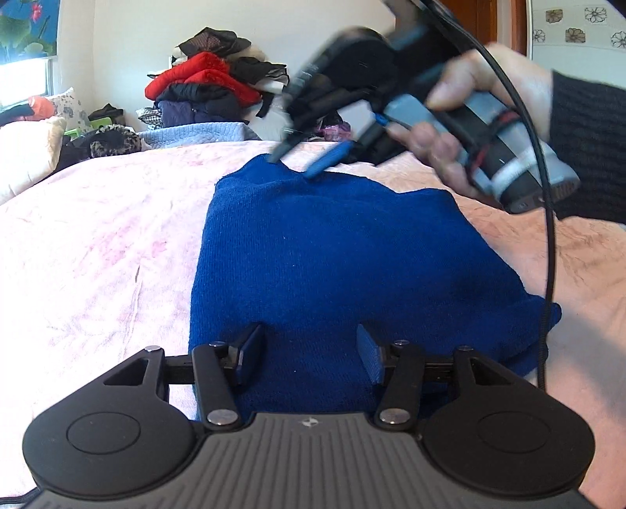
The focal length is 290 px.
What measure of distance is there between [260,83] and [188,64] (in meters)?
0.470

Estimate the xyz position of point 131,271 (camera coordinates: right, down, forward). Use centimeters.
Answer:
(-13.9, 0.6, 20.4)

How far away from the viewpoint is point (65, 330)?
0.484ft

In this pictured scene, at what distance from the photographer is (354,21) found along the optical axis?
1.622 meters

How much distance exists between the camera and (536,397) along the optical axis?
2.16 inches

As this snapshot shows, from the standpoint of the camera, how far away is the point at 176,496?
3.5 centimetres

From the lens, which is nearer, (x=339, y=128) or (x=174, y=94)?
(x=174, y=94)

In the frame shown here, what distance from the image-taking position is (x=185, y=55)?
1434 mm

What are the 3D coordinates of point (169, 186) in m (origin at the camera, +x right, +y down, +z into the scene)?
(-0.188, -0.104, 0.362)

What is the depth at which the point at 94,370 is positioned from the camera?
0.130 meters

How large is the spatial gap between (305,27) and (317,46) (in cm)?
19.0

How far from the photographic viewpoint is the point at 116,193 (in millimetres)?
350

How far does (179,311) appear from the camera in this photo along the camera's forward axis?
0.174m

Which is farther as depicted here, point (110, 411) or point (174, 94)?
point (174, 94)

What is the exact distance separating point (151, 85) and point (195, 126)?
1205mm

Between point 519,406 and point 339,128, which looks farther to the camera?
point 339,128

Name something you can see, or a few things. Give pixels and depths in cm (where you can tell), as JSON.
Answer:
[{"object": "pink bedspread", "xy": [98, 235], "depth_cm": 24.7}, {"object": "folded blue knit garment", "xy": [333, 255]}]

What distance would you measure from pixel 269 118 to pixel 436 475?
187.9 cm
